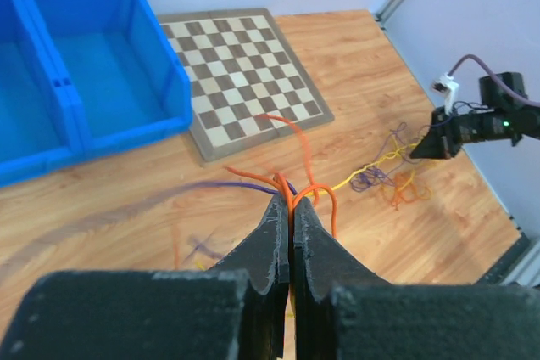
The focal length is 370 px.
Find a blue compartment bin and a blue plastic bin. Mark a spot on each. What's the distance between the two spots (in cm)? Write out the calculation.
Blue compartment bin: pixel (114, 59), depth ≈ 59.0 cm
Blue plastic bin: pixel (59, 86), depth ≈ 42.6 cm
Difference across the image ≈ 7.8 cm
Depth difference = 59.0 − 42.6 = 16.4 cm
Total distance = √(difference across the image² + depth difference²) = √(7.8² + 16.4²) = 18.2 cm
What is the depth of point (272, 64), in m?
0.72
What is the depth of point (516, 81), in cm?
64.1
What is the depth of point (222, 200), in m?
0.57
